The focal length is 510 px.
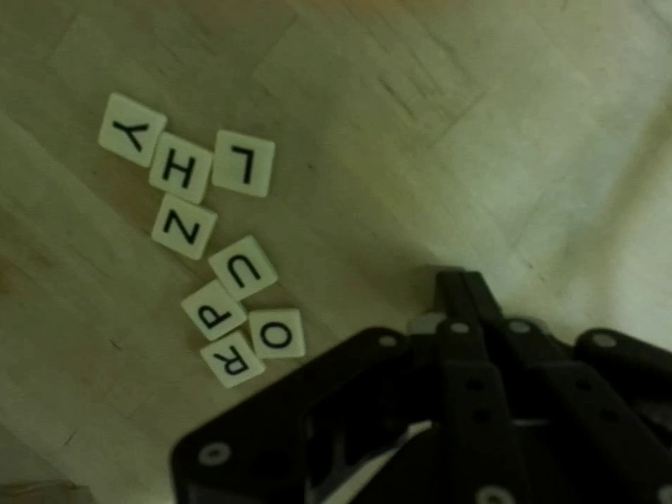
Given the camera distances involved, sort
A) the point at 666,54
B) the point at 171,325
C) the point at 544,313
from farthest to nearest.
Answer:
the point at 171,325 > the point at 544,313 > the point at 666,54

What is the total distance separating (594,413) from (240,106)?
0.133m

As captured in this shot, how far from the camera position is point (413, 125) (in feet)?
0.524

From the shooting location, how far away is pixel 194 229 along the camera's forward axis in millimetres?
179

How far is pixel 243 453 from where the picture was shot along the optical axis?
0.086 meters

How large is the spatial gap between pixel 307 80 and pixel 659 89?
104mm

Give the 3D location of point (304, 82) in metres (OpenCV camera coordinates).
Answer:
(-0.010, -0.053, 0.161)

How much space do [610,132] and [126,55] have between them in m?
0.152

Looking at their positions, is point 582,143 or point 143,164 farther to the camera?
point 143,164

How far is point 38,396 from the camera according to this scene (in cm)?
22.1

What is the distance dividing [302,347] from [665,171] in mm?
133

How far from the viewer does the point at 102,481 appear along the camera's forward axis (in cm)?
23.1

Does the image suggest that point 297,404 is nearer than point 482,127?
Yes

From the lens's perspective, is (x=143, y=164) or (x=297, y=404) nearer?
(x=297, y=404)

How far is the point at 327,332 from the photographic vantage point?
18.8cm

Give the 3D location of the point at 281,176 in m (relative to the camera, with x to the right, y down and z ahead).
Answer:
(-0.018, -0.025, 0.172)

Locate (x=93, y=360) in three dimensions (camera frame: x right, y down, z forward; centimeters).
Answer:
(-9.6, 4.3, 21.0)

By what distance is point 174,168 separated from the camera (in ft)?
0.568

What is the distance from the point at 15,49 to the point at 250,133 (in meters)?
0.082

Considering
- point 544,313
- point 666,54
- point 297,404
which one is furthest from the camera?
point 544,313

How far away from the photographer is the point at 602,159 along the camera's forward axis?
153 mm

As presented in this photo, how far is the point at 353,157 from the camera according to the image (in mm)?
166

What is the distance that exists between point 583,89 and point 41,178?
18.2cm
